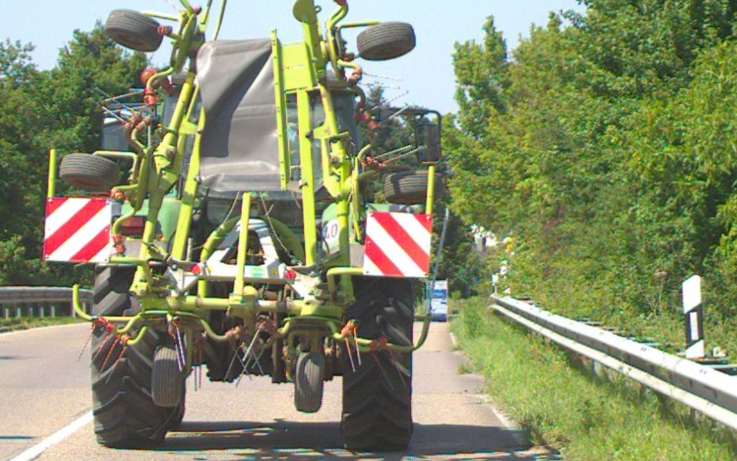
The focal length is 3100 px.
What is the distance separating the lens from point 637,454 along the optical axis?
20145 mm

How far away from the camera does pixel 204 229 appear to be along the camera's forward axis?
20.3m

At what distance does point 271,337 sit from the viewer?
20.5 m

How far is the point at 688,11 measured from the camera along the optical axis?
4025 centimetres

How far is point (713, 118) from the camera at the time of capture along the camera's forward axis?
33.5 meters

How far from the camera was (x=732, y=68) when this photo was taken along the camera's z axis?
3290 centimetres

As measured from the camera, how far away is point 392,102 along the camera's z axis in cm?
2060

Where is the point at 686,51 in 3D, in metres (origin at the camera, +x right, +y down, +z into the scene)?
(4.10, -2.30, 40.02)

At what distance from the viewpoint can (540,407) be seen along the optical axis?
27652 mm

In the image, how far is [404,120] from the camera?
77.5 ft

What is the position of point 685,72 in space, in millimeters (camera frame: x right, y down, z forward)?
(4142, -2050, 40639)
